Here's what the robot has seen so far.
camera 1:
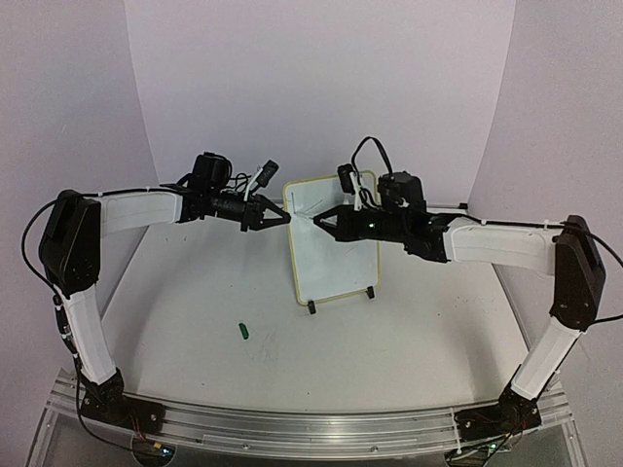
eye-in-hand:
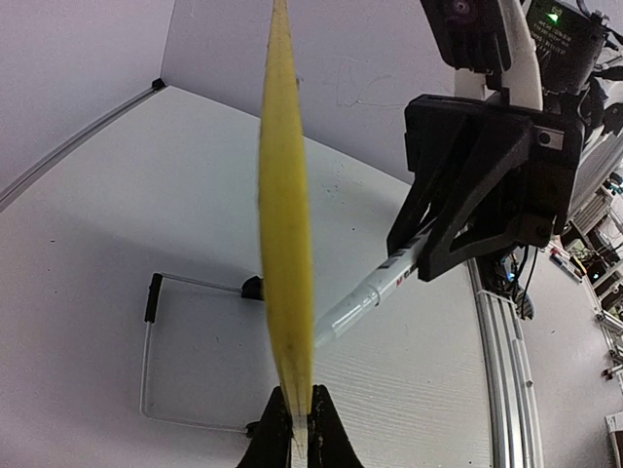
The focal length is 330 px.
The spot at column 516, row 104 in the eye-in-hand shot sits 5.5 inches from the camera.
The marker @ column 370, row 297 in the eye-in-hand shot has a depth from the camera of 4.2 inches.
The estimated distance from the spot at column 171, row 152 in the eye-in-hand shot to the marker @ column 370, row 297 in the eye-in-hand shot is 19.0 inches.
